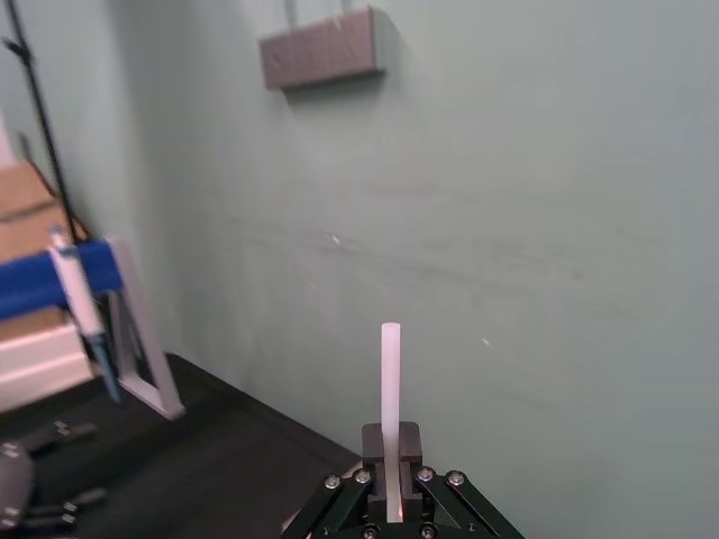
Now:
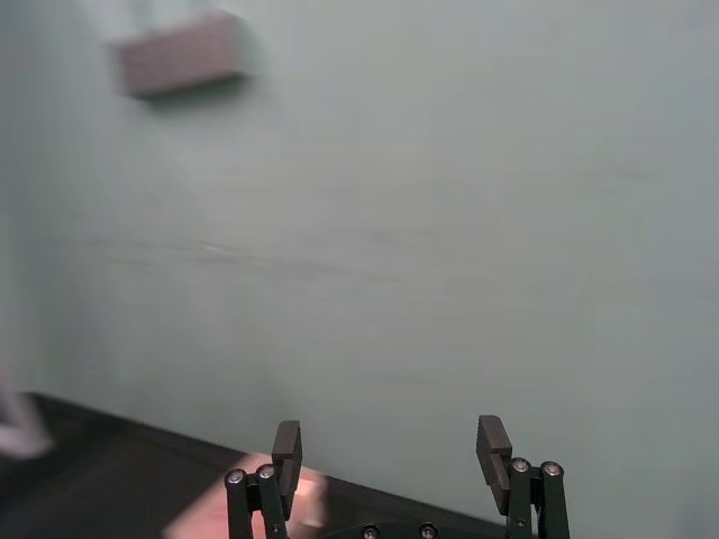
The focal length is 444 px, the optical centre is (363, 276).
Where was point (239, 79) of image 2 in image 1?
[377, 75]
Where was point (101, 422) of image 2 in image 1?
[223, 395]
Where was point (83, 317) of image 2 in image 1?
[212, 286]
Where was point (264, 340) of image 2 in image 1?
[373, 335]
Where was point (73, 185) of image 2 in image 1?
[214, 168]
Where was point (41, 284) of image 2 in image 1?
[180, 252]
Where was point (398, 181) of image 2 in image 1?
[534, 194]
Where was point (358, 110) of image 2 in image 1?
[499, 115]
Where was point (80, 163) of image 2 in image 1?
[222, 148]
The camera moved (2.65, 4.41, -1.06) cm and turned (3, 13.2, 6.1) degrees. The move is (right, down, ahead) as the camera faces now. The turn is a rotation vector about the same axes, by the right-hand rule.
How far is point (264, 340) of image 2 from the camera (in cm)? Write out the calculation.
Same point in image 1: (373, 335)
Lens distortion: small
Corrected for the turn = (373, 335) rotated by (-3, -13.2, -6.1) degrees = (277, 364)
Shift in y = 364 - 340 = 24 px
Pixels from centre = 364 - 276 = 88 px
Depth = (focal length * move down - pixels from centre * move ahead) / shift = (444 * 4.41 - 88 * (-1.06)) / 24 = (1958.04 - (-93.28)) / 24 = 2051.32 / 24 = 85.5 cm
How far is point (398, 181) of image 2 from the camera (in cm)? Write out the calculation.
Same point in image 1: (534, 194)
Lens distortion: small
Corrected for the turn = (534, 194) rotated by (-3, -13.2, -6.1) degrees = (416, 210)
Shift in y = 210 - 181 = 29 px
Pixels from centre = 210 - 276 = -66 px
Depth = (focal length * move down - pixels from centre * move ahead) / shift = (444 * 4.41 - (-66) * (-1.06)) / 29 = (1958.04 - 69.96) / 29 = 1888.08 / 29 = 65.1 cm
